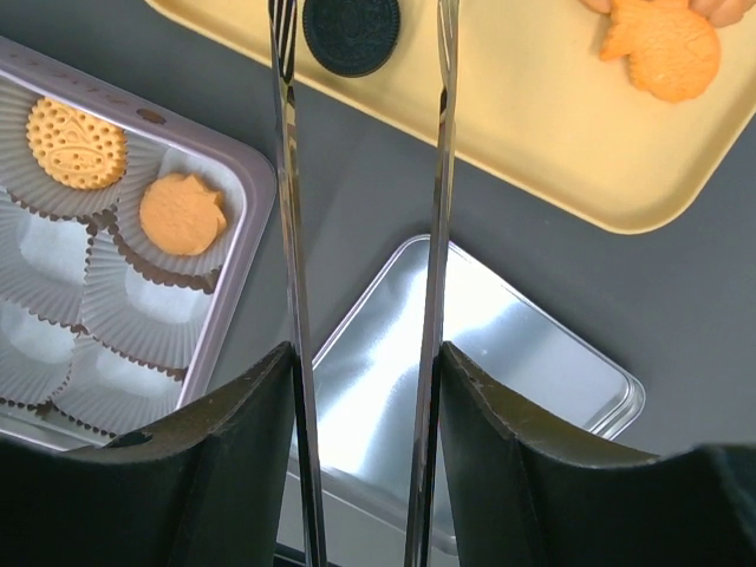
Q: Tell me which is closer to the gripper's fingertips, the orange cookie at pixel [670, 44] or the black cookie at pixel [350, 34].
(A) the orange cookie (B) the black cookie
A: B
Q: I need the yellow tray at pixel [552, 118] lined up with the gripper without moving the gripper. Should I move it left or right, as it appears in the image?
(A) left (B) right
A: A
